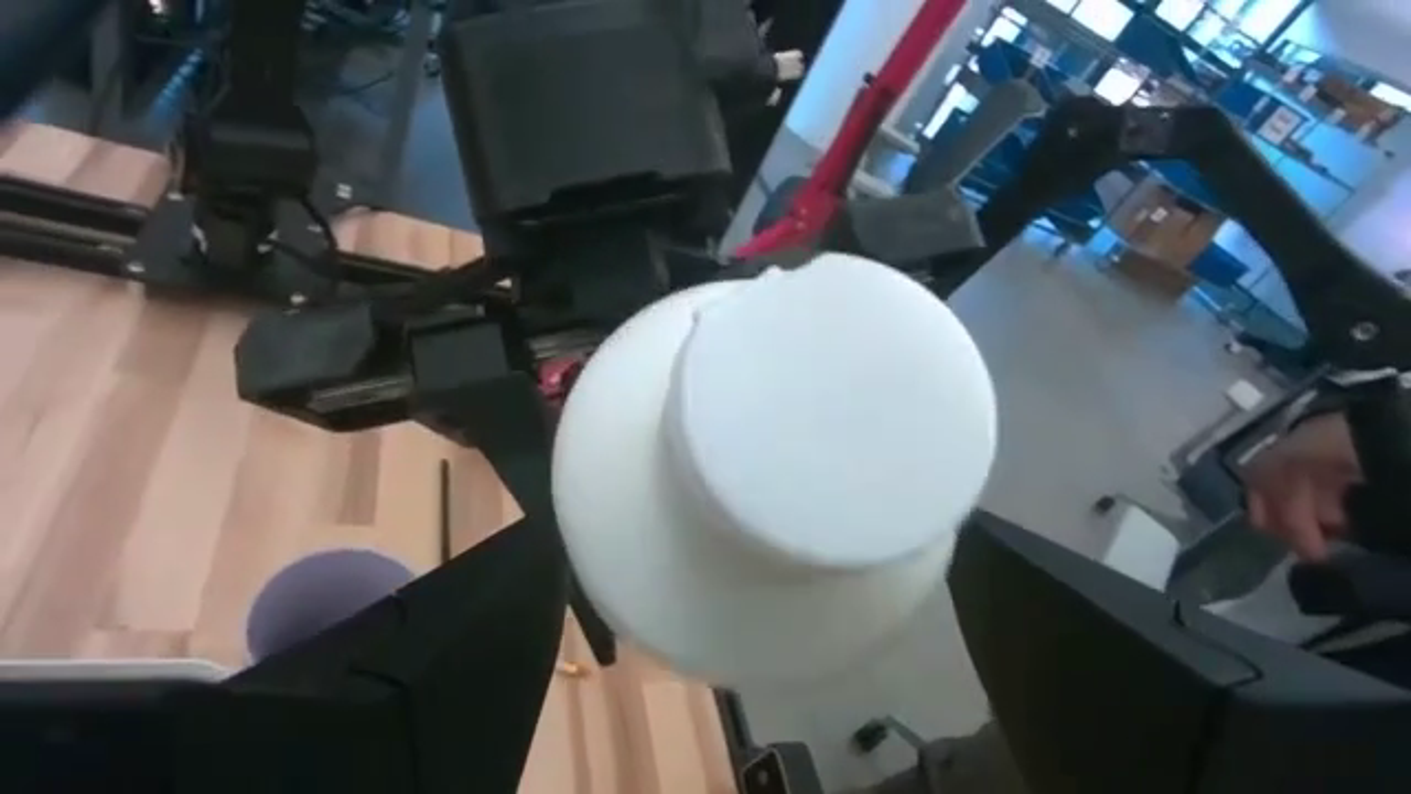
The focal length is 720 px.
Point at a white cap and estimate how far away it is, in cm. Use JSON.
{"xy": [777, 440], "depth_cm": 7.4}
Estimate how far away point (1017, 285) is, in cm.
437.9
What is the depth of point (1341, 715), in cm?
5.0
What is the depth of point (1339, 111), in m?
4.477
